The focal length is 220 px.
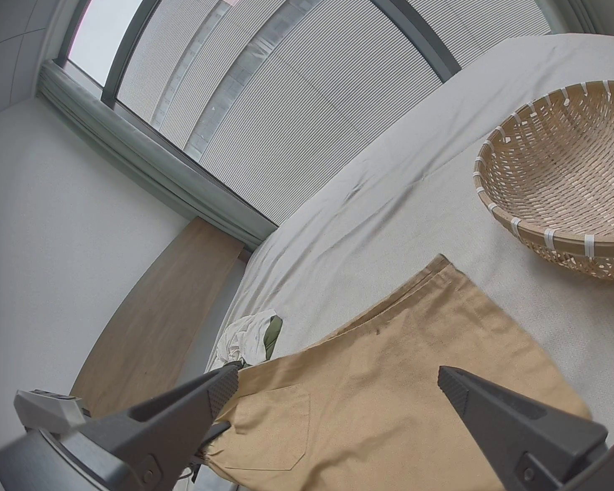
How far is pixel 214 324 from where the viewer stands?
1116mm

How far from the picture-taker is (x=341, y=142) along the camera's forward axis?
1.124 meters

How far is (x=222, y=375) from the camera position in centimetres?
8.0

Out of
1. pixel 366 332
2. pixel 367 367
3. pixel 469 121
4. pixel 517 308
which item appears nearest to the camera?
pixel 517 308

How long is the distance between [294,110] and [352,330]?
115.9 centimetres

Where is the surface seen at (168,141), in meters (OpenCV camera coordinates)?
(-0.928, -0.692, 1.260)

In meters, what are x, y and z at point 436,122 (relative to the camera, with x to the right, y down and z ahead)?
(0.376, -0.382, 0.536)

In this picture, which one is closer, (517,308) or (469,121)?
(517,308)

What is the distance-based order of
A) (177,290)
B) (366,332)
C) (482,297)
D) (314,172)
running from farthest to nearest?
(314,172) → (177,290) → (366,332) → (482,297)

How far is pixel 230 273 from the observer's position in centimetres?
140.3

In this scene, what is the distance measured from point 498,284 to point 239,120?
1366 millimetres

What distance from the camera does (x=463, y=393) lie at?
0.058 meters

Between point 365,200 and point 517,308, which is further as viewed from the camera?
point 365,200

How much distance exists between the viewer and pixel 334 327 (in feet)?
1.195

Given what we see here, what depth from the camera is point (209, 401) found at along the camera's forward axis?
0.066 m

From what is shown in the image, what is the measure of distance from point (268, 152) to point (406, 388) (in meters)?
1.295

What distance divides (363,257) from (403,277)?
12.6 cm

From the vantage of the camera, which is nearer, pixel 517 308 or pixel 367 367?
pixel 517 308

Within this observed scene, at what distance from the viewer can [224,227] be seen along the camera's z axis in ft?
4.677

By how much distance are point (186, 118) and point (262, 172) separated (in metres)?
0.602

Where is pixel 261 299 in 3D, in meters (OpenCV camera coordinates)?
(-0.169, 0.192, 0.771)

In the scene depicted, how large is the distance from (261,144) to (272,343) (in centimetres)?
109.1

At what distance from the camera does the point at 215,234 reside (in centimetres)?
142.2
